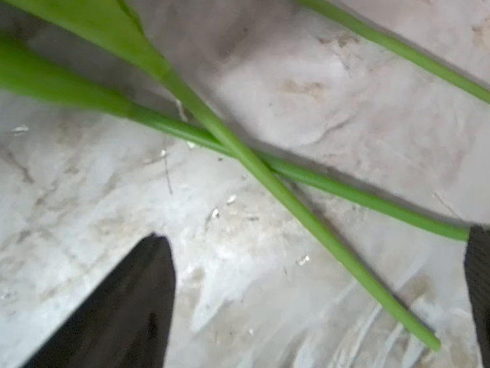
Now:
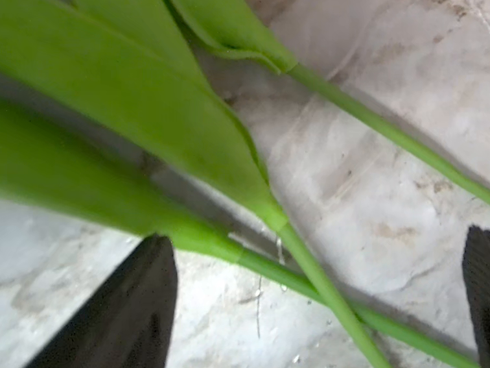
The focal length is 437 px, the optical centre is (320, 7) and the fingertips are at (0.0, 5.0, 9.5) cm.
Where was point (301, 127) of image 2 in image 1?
out of view
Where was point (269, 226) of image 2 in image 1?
[165, 87]
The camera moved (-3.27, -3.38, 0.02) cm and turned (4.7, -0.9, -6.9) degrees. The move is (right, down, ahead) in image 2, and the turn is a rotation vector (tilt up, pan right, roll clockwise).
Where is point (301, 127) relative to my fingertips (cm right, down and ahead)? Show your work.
In image 1: out of view, so can't triangulate
Depth: about 13.3 cm
Right of the camera: about -0.6 cm
Down from the camera: about 3.4 cm
From the fingertips = (right, down, depth) - fingertips = (-0.6, 3.4, 13.3) - (0.0, 5.0, 9.5) = (-0.6, -1.6, 3.8) cm
Between the fingers? no
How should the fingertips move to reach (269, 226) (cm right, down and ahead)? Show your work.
In image 1: (165, 87)
Lens distortion: small
Without the rotation = (165, 87) rotated by (-4.7, 0.9, 6.9) degrees = (159, 105)
Shift in y = 105 - 226 = -121 px
Pixels from centre = 105 - 7 = 98 px
Depth = (focal length * move down - pixels from centre * move ahead) / shift = (437 * (-3.38) - 98 * 0.02) / (-121) = (-1477.06 - 1.96) / (-121) = -1479.02 / (-121) = 12.2 cm
Right of the camera: about -1.4 cm
Down from the camera: about 5.7 cm
From the fingertips = (right, down, depth) - fingertips = (-1.4, 5.7, 12.2) - (0.0, 5.0, 9.5) = (-1.4, 0.7, 2.7) cm
Between the fingers? no
